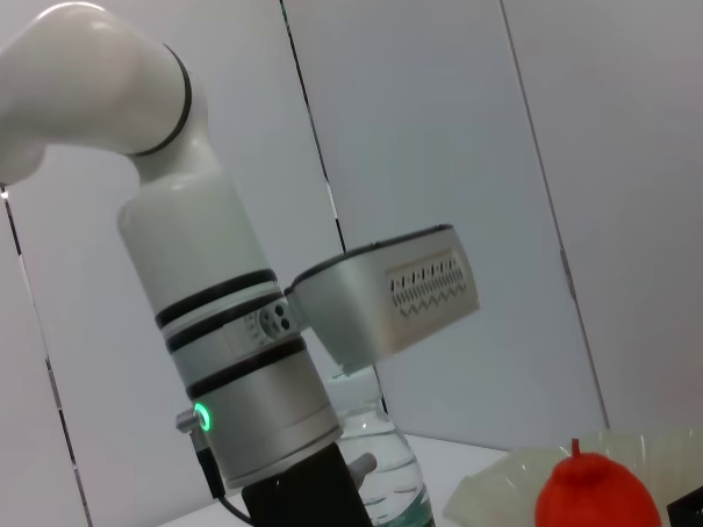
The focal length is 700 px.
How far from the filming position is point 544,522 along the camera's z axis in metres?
0.495

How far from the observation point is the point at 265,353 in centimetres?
31.7

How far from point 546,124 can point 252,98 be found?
0.465 m

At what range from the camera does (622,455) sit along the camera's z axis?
0.572 meters

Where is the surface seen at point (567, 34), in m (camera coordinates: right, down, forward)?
(0.182, -0.194, 0.595)

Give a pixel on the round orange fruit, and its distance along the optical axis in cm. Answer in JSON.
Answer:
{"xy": [594, 498], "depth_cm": 48.3}

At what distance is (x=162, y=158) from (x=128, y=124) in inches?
0.90

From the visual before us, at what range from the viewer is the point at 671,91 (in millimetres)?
525

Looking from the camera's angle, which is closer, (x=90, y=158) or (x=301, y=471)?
(x=301, y=471)

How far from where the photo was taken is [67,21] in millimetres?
307

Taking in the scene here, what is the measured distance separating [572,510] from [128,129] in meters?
0.377

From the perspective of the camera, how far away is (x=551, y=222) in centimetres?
65.9

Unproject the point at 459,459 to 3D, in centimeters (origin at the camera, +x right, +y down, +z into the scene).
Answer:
(12.5, 22.6, 81.3)

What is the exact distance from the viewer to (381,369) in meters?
1.000

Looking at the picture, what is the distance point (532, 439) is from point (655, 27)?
43.3 centimetres

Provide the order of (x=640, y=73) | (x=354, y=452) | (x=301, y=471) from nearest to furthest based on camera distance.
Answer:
(x=301, y=471)
(x=354, y=452)
(x=640, y=73)

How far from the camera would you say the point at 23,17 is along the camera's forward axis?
2.809 feet
